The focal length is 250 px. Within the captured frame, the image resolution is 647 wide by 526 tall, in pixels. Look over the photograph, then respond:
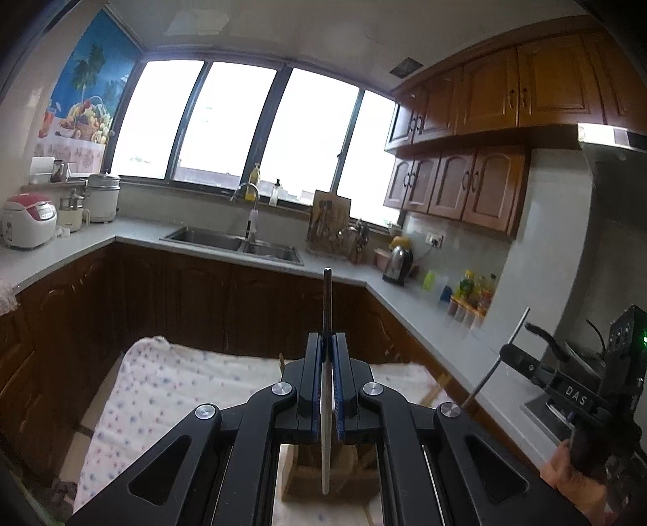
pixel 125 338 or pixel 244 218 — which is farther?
pixel 244 218

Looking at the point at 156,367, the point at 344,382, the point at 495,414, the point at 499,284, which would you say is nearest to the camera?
the point at 344,382

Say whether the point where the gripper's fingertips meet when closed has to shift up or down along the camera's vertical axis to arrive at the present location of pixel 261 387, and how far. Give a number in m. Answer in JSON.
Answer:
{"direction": "down", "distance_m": 0.174}

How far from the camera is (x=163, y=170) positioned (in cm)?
146.9

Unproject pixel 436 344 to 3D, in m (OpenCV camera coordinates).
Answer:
(0.367, 0.226, 0.758)

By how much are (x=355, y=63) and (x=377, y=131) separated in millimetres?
634

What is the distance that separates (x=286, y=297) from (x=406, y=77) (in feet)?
5.849

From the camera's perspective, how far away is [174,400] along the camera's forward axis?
32.4 cm

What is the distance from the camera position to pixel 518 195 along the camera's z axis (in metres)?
0.753

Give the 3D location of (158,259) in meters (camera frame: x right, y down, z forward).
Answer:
(-0.821, -0.083, 1.005)

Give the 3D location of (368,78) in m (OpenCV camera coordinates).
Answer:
(0.330, -1.610, 1.529)

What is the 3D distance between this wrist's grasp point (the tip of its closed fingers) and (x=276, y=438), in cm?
6.9

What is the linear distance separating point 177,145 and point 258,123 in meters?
0.647

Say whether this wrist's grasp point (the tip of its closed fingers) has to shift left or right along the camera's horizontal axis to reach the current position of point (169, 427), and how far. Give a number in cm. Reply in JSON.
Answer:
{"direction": "left", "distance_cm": 23.8}

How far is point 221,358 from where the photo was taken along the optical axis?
0.463m

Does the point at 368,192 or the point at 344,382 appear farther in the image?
the point at 368,192

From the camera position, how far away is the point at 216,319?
1.169 meters

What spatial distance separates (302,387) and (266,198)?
1717 millimetres

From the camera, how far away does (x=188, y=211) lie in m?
1.496

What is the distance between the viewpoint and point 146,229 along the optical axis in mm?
1172

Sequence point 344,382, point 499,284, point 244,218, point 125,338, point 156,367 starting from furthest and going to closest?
point 244,218 > point 125,338 > point 499,284 > point 156,367 > point 344,382

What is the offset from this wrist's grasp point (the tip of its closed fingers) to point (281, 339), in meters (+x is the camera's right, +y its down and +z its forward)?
(-0.248, 0.301, 1.173)

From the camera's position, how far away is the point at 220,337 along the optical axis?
1.205 metres

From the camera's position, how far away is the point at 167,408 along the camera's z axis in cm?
30.1

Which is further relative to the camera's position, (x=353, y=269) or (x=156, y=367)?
(x=353, y=269)

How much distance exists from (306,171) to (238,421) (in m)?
1.913

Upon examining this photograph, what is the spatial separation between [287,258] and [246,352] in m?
0.584
